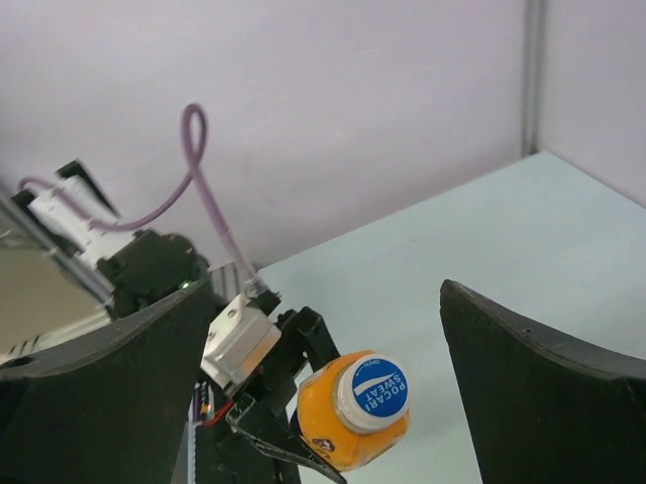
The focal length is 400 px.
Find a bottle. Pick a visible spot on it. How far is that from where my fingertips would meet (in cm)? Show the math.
Where the fingertips would meet: at (324, 289), depth ≈ 14.9 cm
Bottle: at (353, 413), depth ≈ 17.7 cm
Ahead = object depth - fingertip depth = 17.7 - 14.9 = 2.8 cm
Right of the fingertips ≈ 1.3 cm
Down from the fingertips ≈ 5.9 cm
Total distance = sqrt(ahead^2 + right^2 + down^2) = sqrt(2.8^2 + 1.3^2 + 5.9^2) = 6.7 cm
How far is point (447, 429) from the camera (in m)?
0.523
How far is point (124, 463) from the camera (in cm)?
8.8
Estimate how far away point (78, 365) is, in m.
0.074
